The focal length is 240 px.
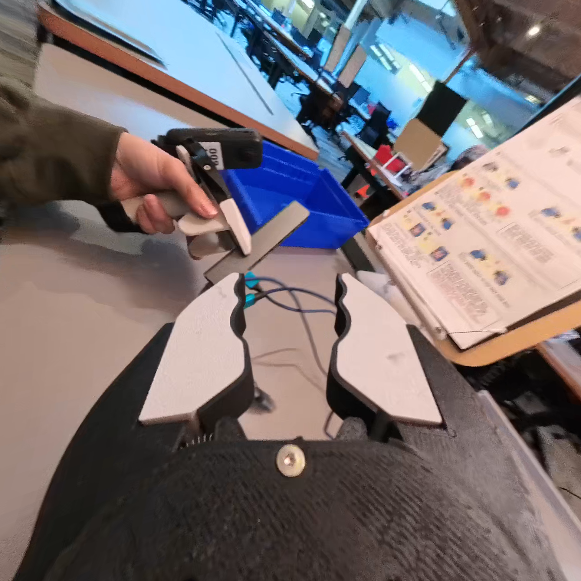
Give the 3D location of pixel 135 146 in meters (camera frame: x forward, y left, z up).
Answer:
(0.229, 0.146, 0.135)

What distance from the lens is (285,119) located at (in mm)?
954

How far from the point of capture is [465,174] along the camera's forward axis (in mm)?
479

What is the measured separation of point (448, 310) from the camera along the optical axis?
0.428 metres

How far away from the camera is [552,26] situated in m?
4.115

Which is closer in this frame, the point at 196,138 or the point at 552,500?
the point at 196,138

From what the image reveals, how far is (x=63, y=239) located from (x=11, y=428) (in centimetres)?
18.9

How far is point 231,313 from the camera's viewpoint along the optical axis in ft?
0.316

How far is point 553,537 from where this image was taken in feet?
1.038

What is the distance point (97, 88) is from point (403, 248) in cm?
67.4

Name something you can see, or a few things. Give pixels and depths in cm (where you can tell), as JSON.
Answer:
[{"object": "bench", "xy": [78, 283], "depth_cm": 25.2}, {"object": "blue bin", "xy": [314, 217]}]

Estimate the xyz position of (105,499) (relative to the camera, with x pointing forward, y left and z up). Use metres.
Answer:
(0.047, 0.036, -0.041)

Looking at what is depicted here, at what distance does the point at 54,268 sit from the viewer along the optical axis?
9.78 inches

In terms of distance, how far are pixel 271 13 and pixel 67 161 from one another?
6.563 metres

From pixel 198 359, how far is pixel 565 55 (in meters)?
7.562

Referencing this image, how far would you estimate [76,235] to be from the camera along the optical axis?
0.919 ft

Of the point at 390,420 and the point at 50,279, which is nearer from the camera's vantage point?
the point at 390,420

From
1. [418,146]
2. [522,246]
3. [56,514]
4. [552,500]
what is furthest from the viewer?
[418,146]
